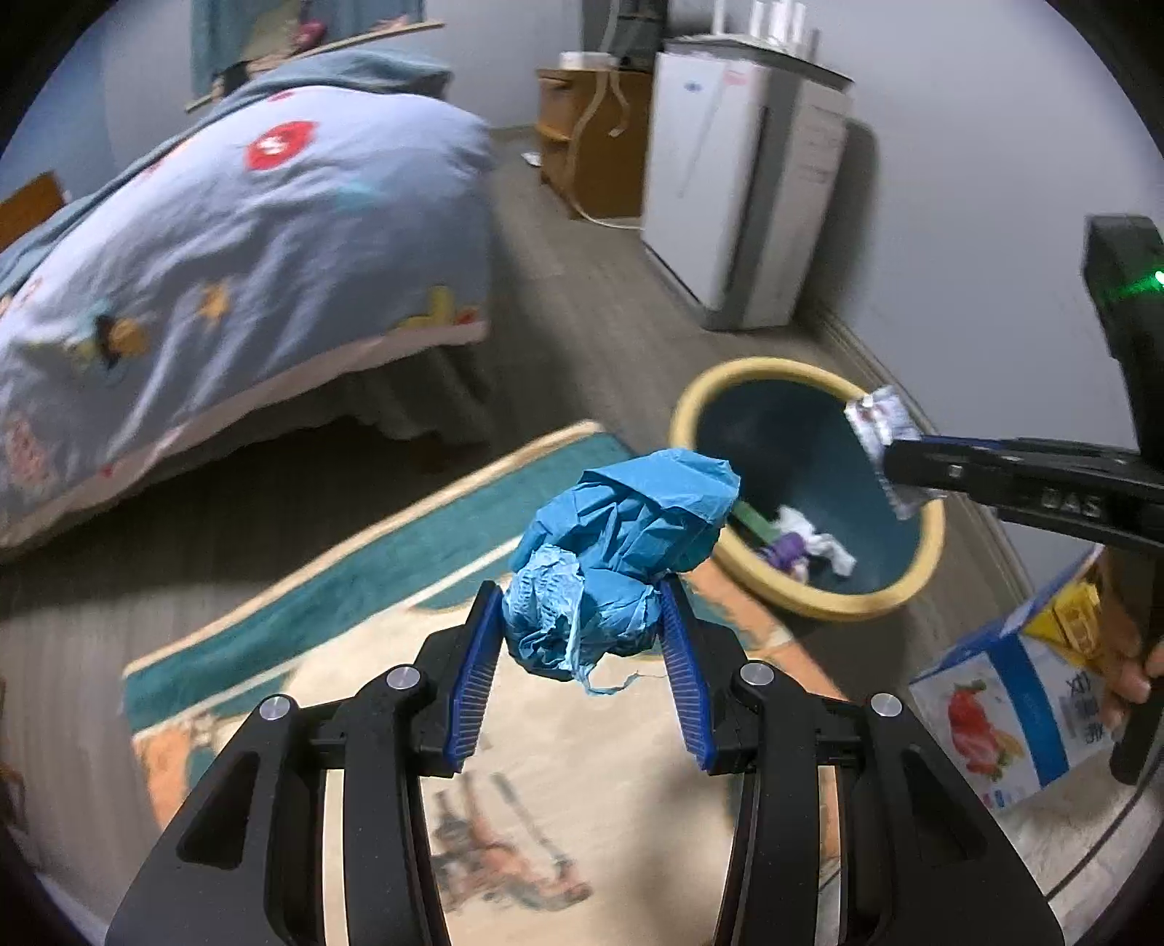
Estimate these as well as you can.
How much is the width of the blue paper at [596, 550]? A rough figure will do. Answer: 0.04 m
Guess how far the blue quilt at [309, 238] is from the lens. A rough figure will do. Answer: 0.29 m
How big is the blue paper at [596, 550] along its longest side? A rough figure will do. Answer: 0.07 m
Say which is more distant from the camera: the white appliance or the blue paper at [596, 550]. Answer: the white appliance
